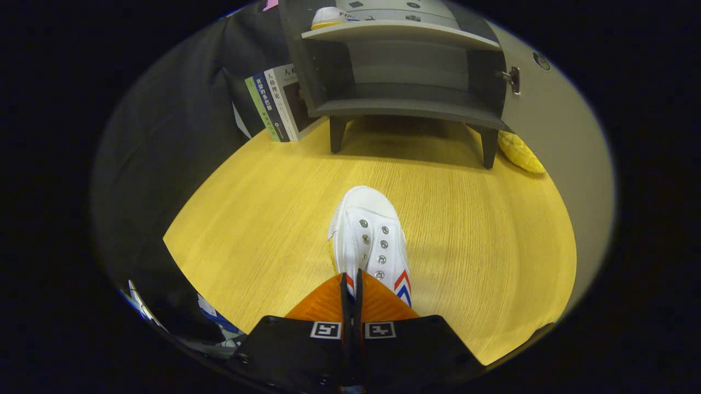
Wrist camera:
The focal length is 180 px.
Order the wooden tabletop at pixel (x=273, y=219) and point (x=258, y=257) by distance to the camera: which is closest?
point (x=258, y=257)
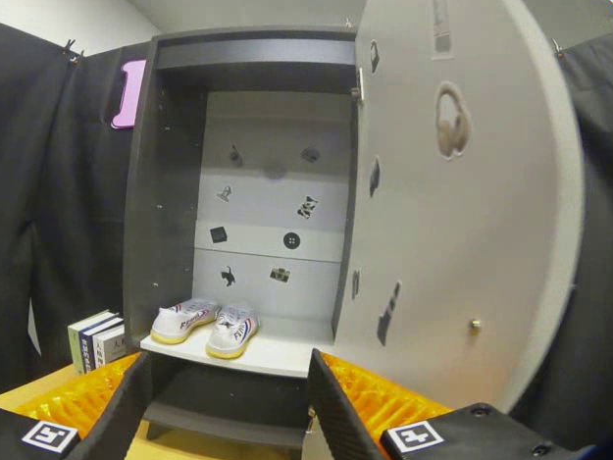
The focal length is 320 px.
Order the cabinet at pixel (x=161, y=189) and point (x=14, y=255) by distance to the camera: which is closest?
cabinet at pixel (x=161, y=189)
